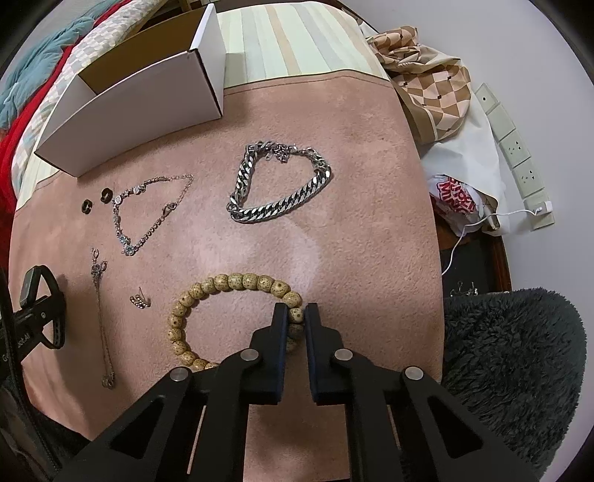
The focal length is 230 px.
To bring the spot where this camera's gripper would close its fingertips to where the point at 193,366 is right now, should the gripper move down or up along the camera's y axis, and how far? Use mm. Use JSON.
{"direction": "down", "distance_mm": 36}

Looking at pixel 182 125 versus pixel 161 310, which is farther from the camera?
pixel 182 125

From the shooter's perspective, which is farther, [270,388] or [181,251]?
[181,251]

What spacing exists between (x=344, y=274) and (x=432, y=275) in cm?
6.4

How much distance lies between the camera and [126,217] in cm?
14.3

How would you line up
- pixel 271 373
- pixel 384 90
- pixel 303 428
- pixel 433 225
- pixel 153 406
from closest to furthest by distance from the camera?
pixel 153 406, pixel 271 373, pixel 303 428, pixel 433 225, pixel 384 90

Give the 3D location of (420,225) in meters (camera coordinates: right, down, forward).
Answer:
(0.087, -0.018, 0.140)

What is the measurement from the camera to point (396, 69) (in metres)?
0.460

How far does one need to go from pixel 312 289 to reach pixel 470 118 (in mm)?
713

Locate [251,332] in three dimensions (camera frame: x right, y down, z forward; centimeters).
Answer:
(-2.6, 4.8, 12.9)

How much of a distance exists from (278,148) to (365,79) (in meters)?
0.121

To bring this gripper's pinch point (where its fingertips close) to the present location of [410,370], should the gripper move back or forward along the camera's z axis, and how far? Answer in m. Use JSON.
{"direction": "back", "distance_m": 0.063}

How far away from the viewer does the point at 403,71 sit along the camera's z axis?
46.2 cm

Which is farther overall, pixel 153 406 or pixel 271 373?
pixel 271 373

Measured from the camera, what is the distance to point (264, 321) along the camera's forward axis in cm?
13.0

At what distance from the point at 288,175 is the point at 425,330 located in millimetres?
139

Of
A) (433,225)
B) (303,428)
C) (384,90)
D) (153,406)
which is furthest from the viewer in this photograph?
(384,90)

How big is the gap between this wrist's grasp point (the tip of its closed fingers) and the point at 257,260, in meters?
0.040

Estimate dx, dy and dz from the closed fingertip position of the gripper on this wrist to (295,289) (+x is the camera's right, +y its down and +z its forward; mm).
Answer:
(-1, -15, 4)

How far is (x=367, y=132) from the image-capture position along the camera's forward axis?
0.152m

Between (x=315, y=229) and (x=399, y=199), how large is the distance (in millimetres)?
63

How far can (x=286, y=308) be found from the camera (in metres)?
0.120

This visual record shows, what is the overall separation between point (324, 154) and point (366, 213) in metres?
0.050

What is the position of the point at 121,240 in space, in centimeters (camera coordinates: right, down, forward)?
(-13.3, -0.9, 13.9)

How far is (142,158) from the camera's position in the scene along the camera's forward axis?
0.151 m

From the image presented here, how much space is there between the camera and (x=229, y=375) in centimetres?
6.6

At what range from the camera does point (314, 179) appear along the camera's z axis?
0.143 m
